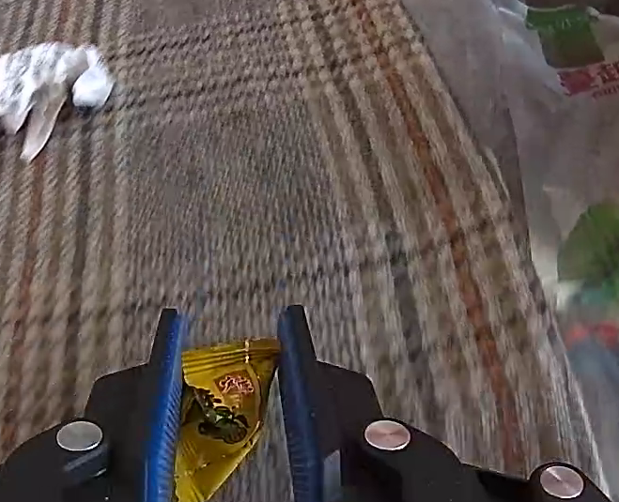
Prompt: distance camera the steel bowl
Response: I don't see a steel bowl.

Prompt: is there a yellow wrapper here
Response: yes

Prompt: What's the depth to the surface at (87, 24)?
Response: Its depth is about 21.3 cm.

